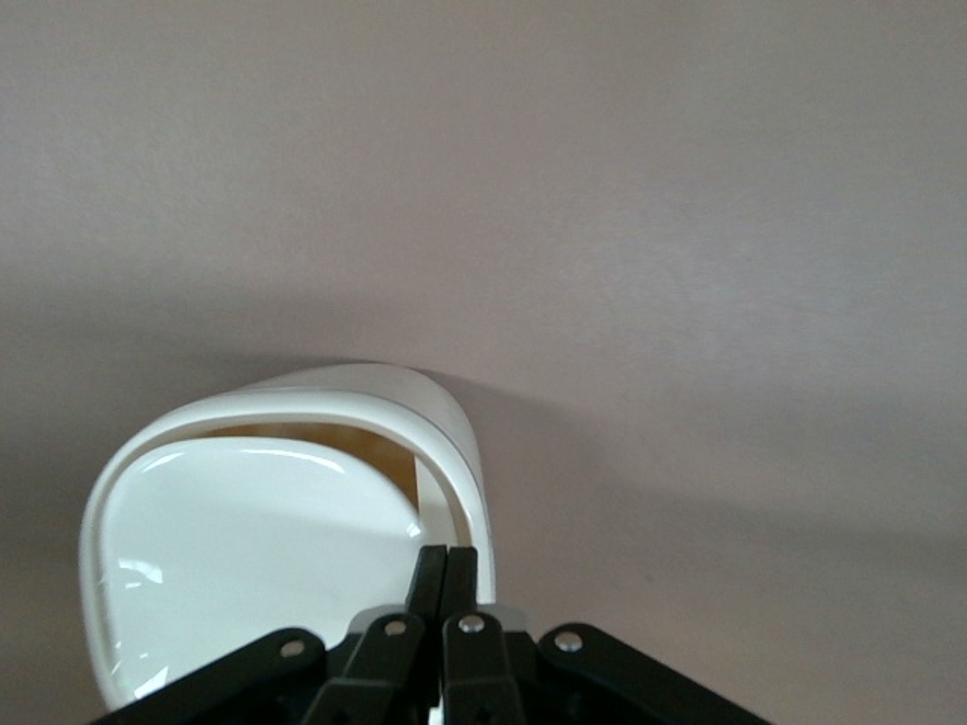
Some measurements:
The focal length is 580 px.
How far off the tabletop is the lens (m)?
0.305 m
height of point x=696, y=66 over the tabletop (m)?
0.000 m
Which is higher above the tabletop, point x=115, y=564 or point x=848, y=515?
point x=115, y=564
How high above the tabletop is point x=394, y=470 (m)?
0.132 m
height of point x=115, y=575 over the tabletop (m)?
0.137 m
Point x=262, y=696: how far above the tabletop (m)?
0.221 m
